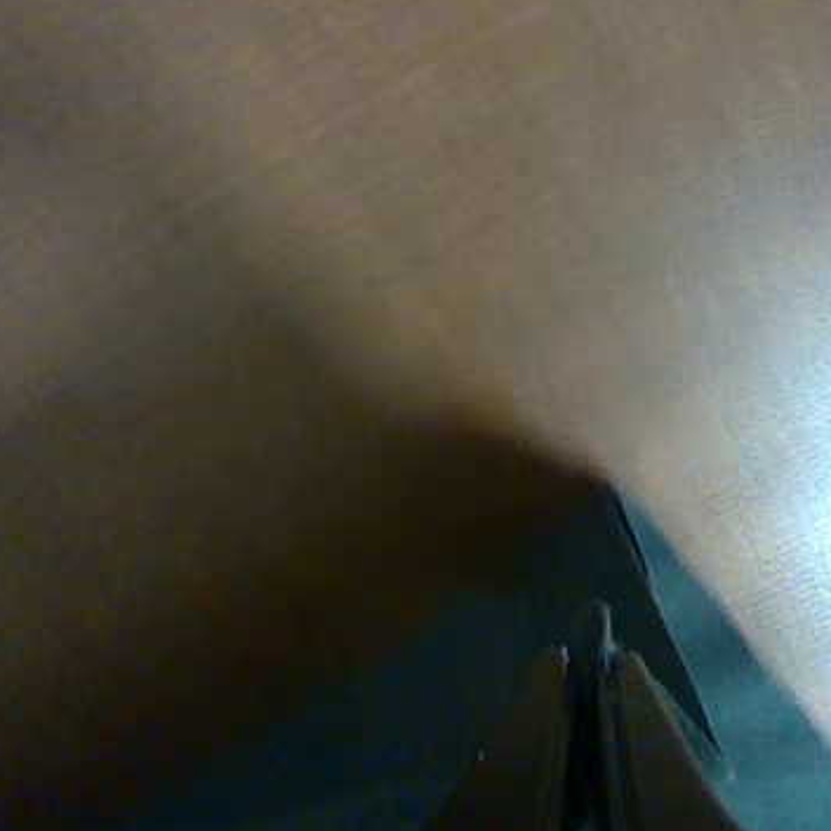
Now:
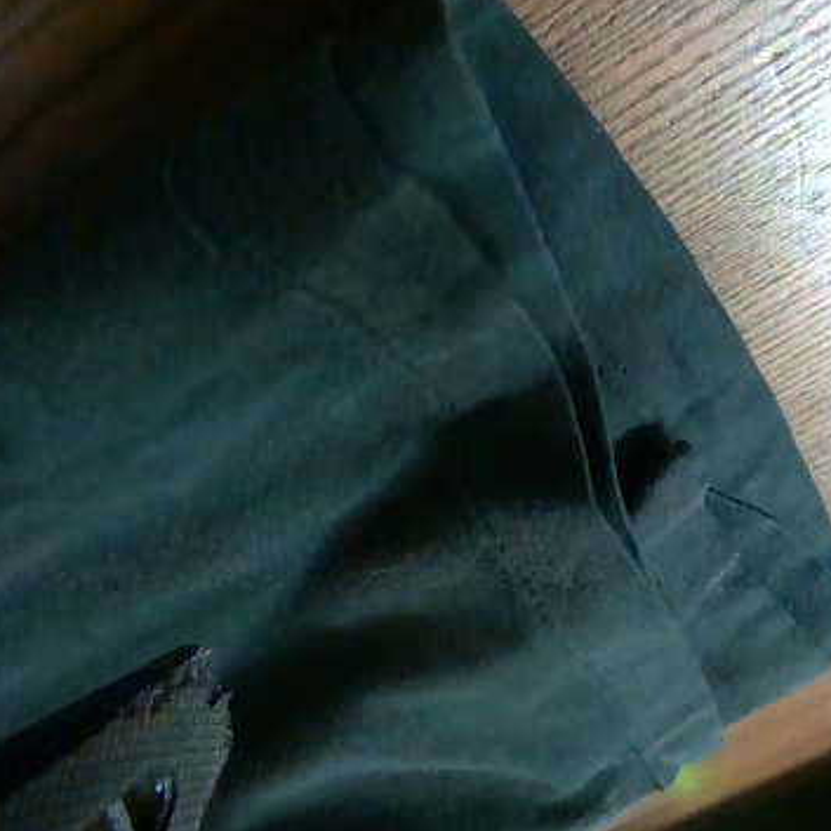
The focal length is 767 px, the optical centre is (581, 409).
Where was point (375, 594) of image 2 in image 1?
out of view
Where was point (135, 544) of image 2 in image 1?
out of view
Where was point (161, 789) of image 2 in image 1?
on the gripper
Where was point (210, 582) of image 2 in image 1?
out of view
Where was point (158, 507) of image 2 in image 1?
out of view
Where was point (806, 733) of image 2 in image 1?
out of view
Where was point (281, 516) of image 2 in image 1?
out of view
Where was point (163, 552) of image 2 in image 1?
out of view
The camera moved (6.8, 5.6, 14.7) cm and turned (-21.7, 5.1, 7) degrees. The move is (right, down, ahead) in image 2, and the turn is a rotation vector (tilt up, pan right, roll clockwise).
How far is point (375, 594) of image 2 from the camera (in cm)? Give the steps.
Same point in image 1: out of view, so can't triangulate
Depth ≈ 15.6 cm
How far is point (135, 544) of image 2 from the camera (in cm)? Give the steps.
Same point in image 1: out of view, so can't triangulate
Depth ≈ 13.9 cm
